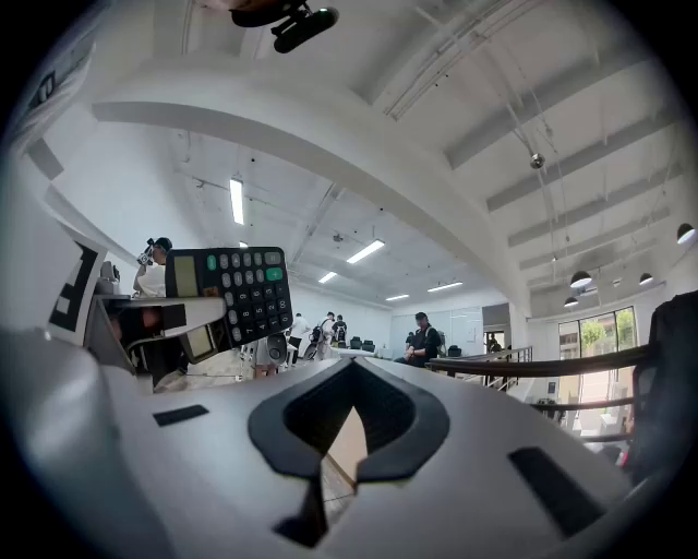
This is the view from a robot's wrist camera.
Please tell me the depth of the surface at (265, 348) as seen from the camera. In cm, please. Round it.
213 cm

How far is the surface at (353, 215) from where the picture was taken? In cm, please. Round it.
363 cm

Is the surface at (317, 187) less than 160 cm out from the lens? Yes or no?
No

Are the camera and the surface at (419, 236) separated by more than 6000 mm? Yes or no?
No

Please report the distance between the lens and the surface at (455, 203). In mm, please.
1786 mm

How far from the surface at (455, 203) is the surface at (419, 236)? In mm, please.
2222 mm

